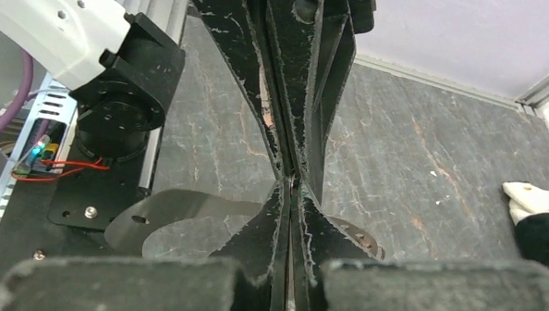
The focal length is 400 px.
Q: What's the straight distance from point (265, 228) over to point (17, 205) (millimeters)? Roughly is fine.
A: 352
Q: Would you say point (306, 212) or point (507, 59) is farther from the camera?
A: point (507, 59)
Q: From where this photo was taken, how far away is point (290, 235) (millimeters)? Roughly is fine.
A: 94
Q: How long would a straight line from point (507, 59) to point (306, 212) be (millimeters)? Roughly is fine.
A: 791
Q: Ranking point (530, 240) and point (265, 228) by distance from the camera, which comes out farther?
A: point (530, 240)
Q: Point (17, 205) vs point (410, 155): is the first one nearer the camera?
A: Yes.
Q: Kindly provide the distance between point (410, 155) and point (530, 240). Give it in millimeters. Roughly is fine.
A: 194
